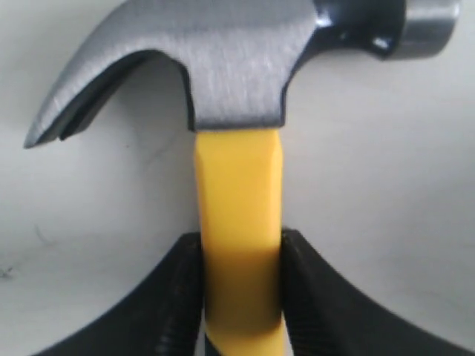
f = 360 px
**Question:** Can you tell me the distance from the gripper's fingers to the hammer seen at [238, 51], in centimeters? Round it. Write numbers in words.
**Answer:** seven centimetres

